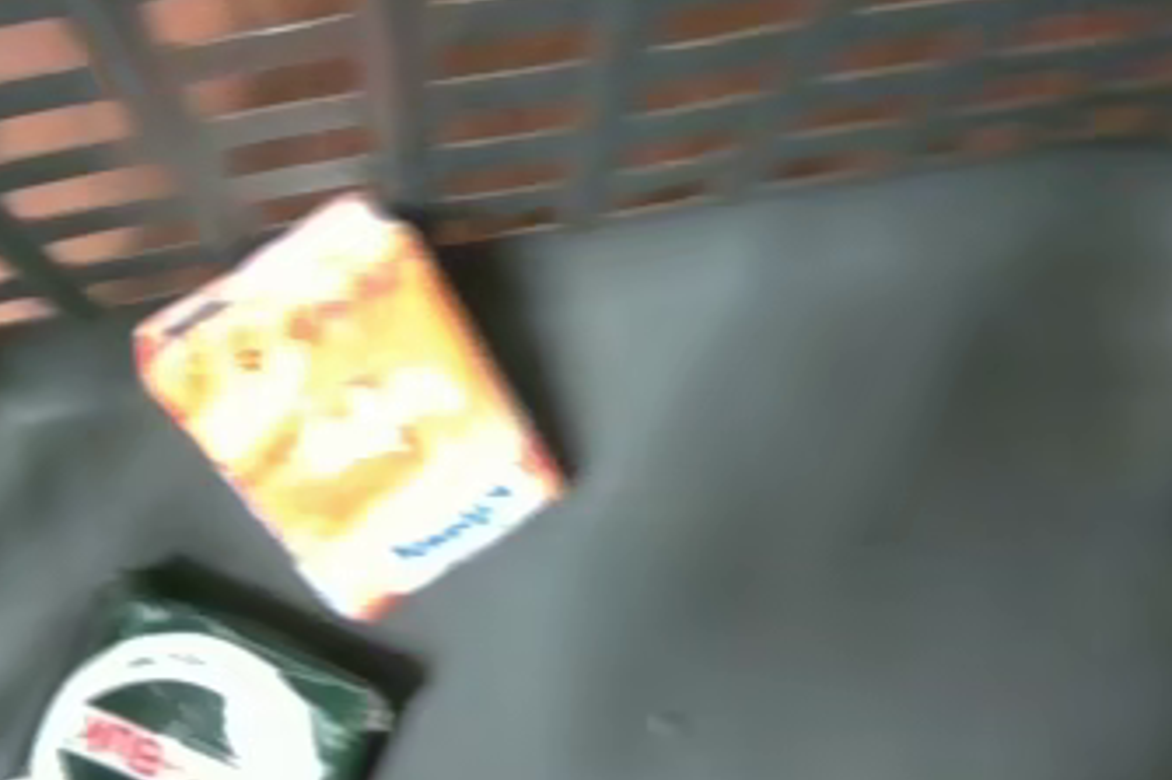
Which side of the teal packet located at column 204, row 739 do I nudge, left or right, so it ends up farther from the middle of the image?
right
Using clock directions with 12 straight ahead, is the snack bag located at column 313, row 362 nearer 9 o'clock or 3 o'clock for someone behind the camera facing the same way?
9 o'clock
